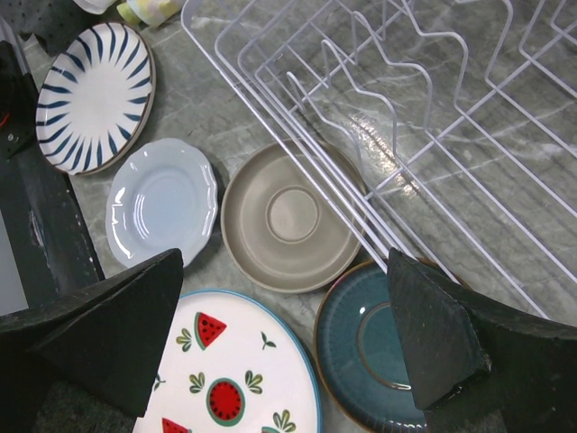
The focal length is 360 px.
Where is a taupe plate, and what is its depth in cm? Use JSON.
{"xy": [287, 239], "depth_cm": 33.3}
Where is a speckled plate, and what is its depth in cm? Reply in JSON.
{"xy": [357, 345], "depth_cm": 29.4}
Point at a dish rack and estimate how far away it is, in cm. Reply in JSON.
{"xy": [447, 98], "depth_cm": 30.4}
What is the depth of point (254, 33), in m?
0.389
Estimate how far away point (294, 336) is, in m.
0.301
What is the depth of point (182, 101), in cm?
41.1
